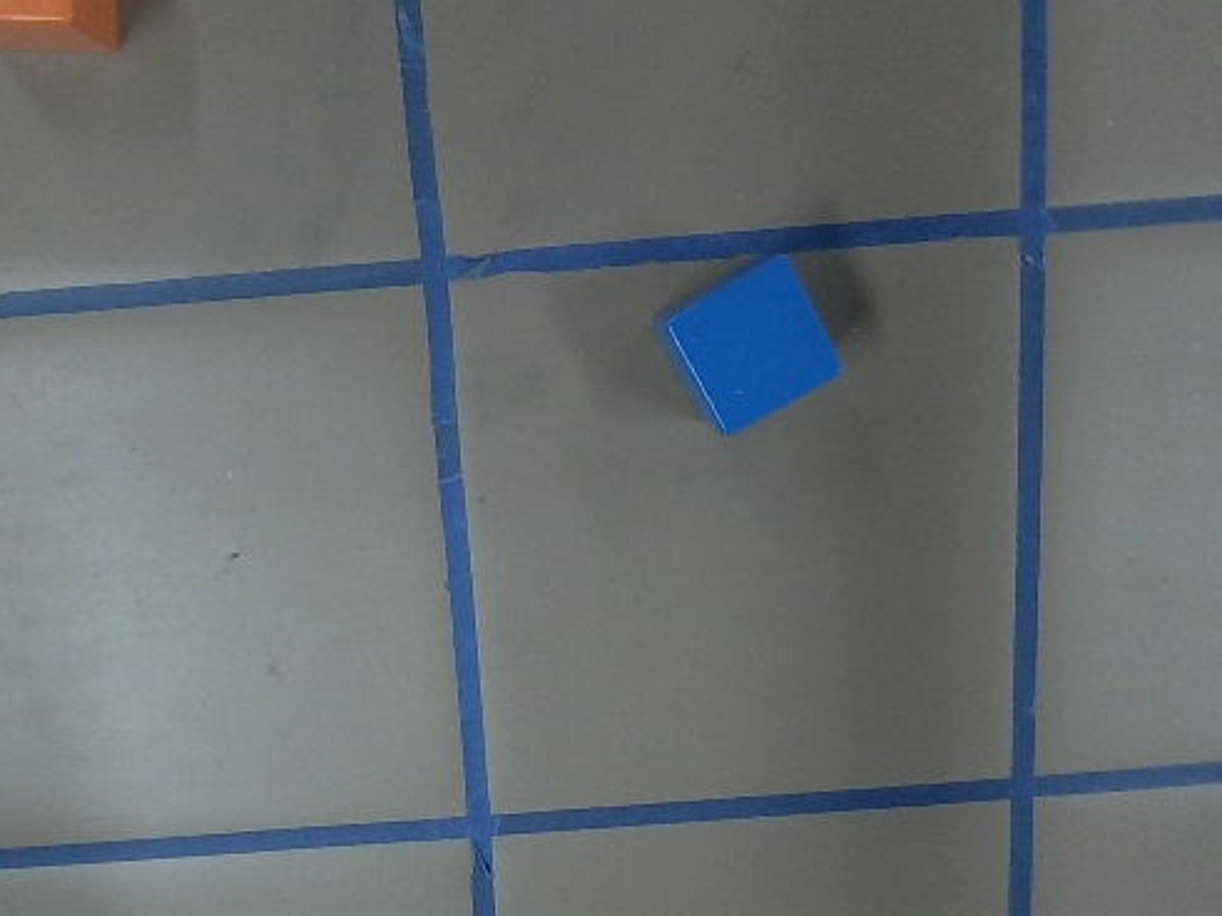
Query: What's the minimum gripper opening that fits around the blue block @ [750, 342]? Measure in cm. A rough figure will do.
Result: 5 cm
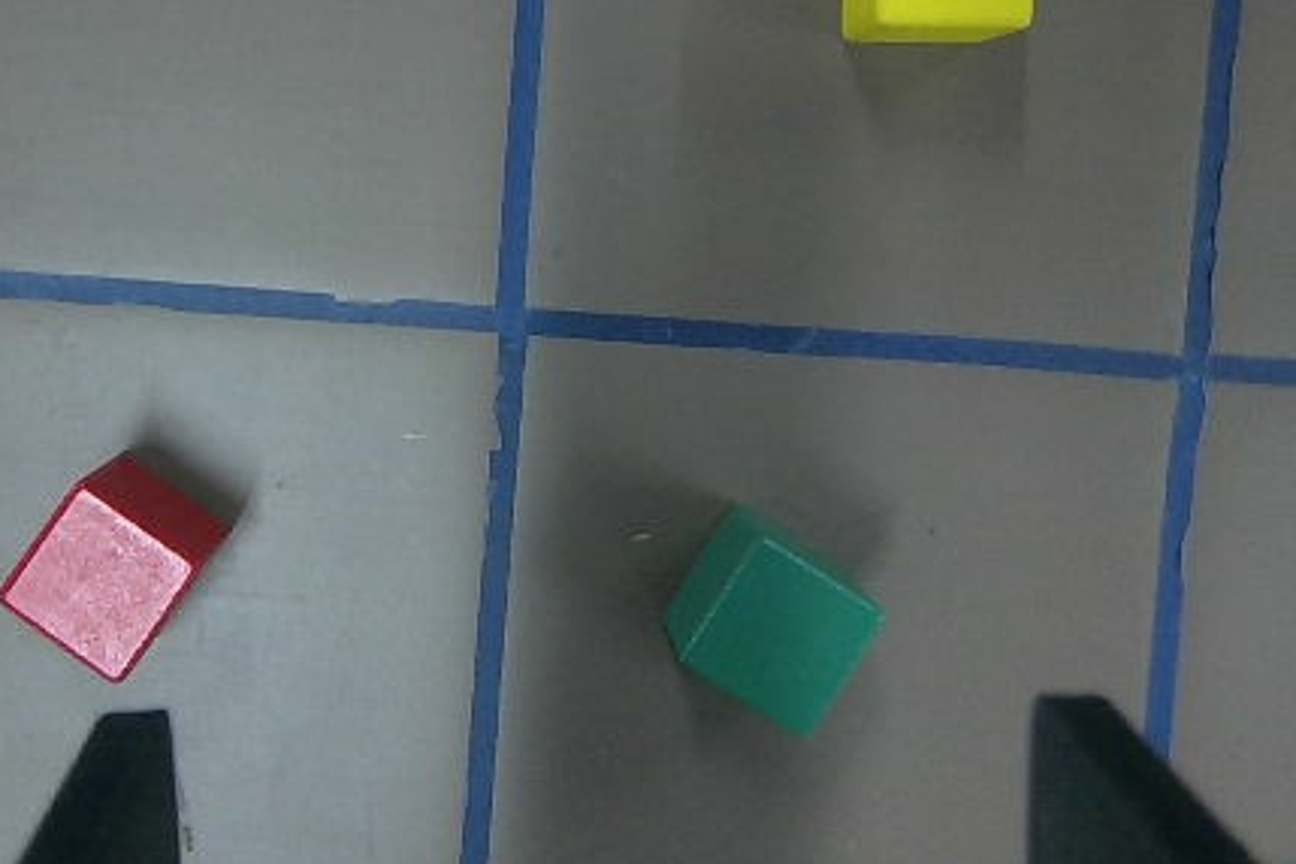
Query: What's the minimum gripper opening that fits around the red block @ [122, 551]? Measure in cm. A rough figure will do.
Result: 5 cm
